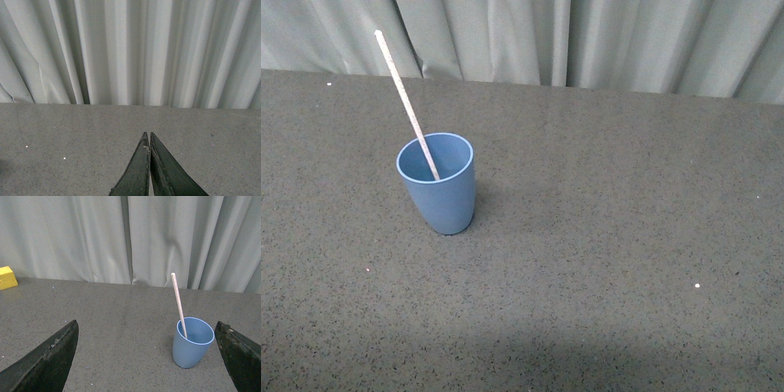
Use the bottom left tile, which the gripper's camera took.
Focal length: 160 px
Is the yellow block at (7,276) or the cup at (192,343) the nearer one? cup
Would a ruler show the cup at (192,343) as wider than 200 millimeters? no
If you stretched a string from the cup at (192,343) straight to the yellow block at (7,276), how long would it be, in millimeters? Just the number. 670
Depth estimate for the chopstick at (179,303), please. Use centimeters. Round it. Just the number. 33
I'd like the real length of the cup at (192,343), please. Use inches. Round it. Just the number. 5
